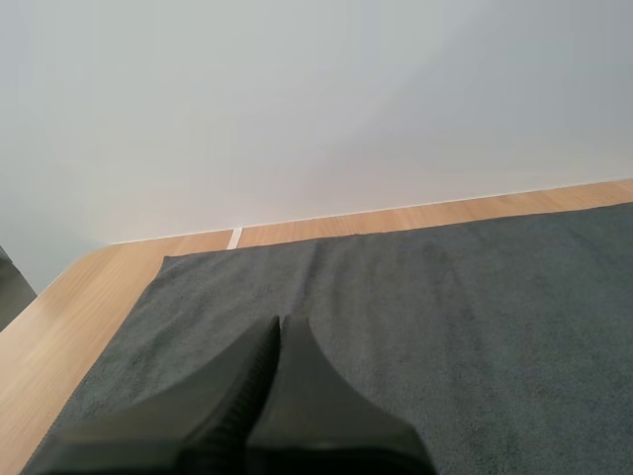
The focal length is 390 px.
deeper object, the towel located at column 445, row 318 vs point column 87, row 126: point column 87, row 126
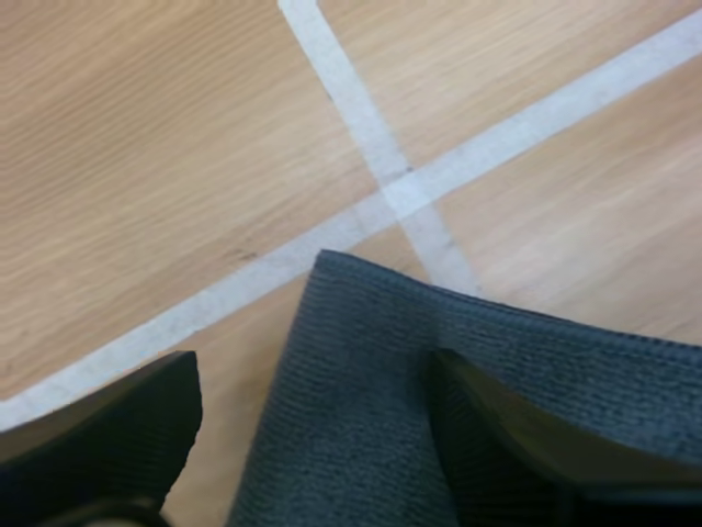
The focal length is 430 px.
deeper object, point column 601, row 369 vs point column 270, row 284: point column 270, row 284
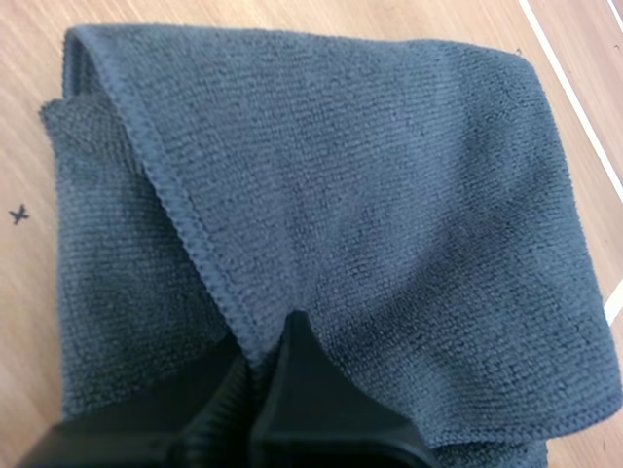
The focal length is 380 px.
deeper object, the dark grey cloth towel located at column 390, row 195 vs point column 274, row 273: dark grey cloth towel located at column 390, row 195
